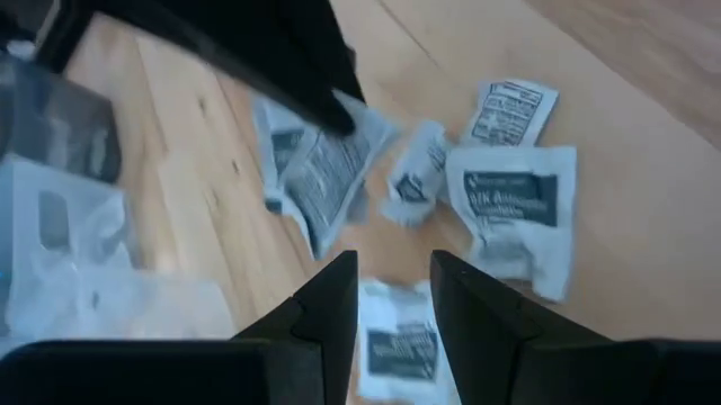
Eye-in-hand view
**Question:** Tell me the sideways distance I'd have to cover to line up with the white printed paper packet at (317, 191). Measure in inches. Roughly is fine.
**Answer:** 1 in to the left.

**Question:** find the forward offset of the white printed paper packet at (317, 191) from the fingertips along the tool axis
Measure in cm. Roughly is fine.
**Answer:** 1 cm.

